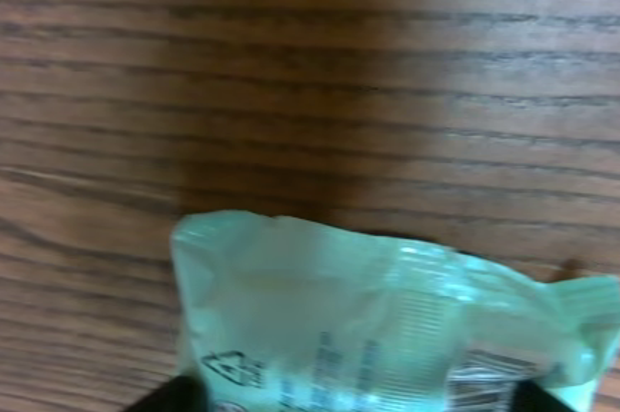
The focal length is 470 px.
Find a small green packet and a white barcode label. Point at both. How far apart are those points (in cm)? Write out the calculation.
Small green packet: at (362, 338), depth ≈ 8.7 cm
White barcode label: at (487, 374), depth ≈ 9.0 cm
Offset in the image plane ≈ 2.5 cm
Depth offset = 9.0 - 8.7 = 0.3 cm
Straight-line distance = √(offset in the image plane² + depth offset²) = √(2.5² + 0.3²) = 2.5 cm
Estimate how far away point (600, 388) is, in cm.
10.2
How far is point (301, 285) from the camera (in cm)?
8.6
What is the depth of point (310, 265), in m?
0.09
